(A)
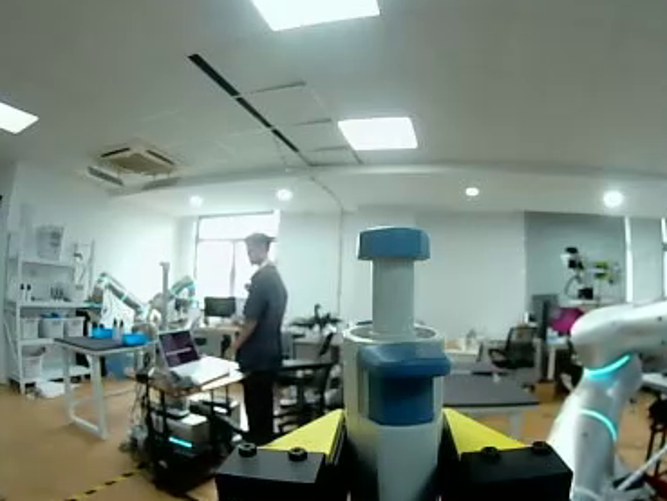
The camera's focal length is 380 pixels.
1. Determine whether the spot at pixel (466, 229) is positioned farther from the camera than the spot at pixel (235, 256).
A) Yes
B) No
B)
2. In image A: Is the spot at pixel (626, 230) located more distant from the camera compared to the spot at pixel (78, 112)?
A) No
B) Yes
B)
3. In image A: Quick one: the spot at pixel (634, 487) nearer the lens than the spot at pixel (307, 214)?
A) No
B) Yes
B)
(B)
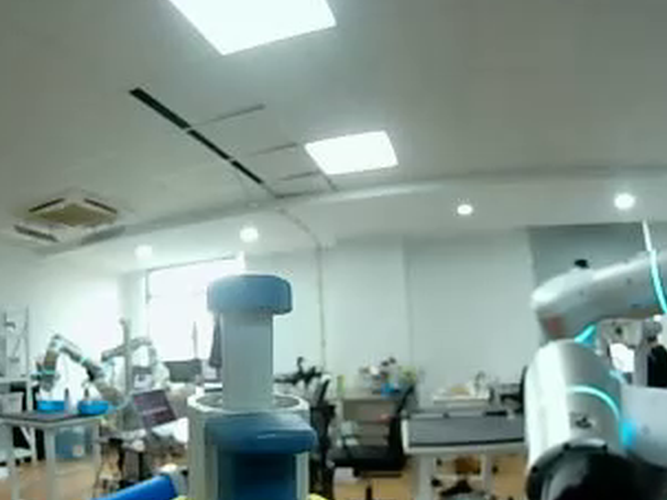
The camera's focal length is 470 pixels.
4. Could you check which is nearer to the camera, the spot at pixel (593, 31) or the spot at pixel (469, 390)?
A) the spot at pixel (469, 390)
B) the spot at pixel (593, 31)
B)
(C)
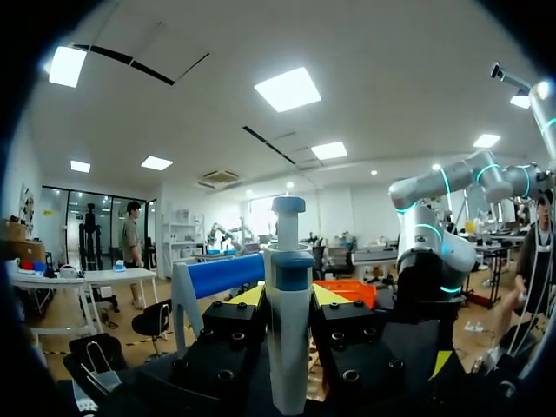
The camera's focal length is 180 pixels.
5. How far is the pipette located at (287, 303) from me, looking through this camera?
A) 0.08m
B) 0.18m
A)
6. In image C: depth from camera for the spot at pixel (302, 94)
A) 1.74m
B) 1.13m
A)
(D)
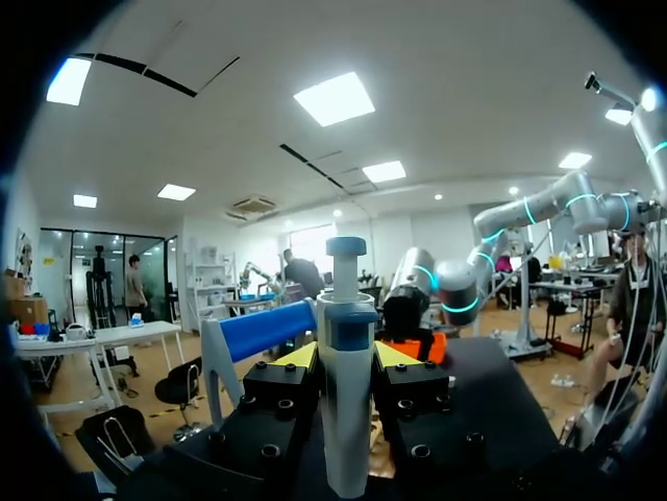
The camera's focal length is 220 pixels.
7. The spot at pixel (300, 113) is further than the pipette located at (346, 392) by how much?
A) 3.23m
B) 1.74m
B)
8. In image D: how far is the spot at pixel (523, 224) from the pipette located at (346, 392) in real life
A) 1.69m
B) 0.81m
B)
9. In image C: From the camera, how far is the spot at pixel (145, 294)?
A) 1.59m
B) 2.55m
B)
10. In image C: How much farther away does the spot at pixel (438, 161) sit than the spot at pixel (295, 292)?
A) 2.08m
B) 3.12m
B)
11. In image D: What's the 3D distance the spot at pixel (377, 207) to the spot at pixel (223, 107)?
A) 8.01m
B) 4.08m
B)
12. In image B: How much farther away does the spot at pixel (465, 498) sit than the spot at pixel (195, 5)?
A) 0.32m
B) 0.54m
B)
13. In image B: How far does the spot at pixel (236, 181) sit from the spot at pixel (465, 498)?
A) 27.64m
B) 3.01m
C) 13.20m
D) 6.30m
B)
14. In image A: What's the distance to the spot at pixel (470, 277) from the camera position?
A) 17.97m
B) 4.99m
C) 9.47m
B)
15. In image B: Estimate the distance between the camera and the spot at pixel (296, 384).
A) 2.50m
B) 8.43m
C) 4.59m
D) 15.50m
C)
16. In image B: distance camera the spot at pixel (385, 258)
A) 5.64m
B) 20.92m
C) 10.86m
A)
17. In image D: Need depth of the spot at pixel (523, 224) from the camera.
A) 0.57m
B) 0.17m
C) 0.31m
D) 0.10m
A)
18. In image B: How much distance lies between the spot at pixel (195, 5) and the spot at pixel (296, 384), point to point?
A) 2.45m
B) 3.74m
B)
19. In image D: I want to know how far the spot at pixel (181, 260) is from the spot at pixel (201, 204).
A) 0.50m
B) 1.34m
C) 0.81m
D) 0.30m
B)
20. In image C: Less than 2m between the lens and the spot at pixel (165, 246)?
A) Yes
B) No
B)
